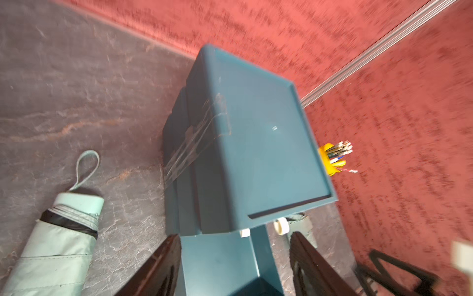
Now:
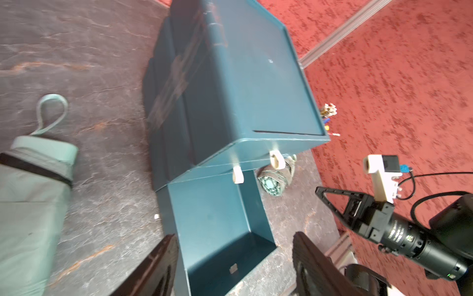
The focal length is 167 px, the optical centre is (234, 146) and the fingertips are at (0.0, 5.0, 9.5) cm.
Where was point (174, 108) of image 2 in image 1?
[186, 171]
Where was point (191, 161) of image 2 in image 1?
[198, 227]
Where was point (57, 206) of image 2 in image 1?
[83, 258]
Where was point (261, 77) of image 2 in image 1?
[263, 151]
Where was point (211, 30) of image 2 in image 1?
[217, 120]
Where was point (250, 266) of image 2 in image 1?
out of view
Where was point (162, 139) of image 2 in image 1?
[175, 193]
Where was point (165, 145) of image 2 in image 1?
[178, 199]
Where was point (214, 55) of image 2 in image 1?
[219, 145]
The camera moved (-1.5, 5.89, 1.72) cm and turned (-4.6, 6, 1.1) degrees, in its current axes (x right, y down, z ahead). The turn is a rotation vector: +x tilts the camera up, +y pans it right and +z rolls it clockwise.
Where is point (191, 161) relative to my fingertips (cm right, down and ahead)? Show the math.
In image 1: (198, 227)
Lens distortion: small
Corrected for the turn = (198, 227) rotated by (4.6, -6, -1.1) degrees = (182, 214)
Disparity in y = 214 - 161 = 53 px
Pixels from centre = 214 - 146 = 68 px
Depth = (focal length * move down - pixels from centre * move ahead) / disparity = (167 * 5.89 - 68 * 1.72) / 53 = (983.63 - 116.96) / 53 = 866.67 / 53 = 16.4 cm
Right of the camera ~ -4.2 cm
Down from the camera ~ 1.3 cm
Offset = (right, down, depth) - fingertips = (-4.2, 1.3, 16.4) - (0.0, 5.0, 9.5) = (-4.2, -3.7, 6.9) cm
Between the fingers? no
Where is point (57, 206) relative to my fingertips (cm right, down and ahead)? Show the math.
In image 1: (83, 258)
Lens distortion: small, but non-square pixels can throw off triangulation
Estimated depth ~ 18.5 cm
Right of the camera ~ -19.9 cm
Down from the camera ~ 6.3 cm
Offset = (right, down, depth) - fingertips = (-19.9, 6.3, 18.5) - (0.0, 5.0, 9.5) = (-19.9, 1.3, 9.0) cm
Between the fingers? no
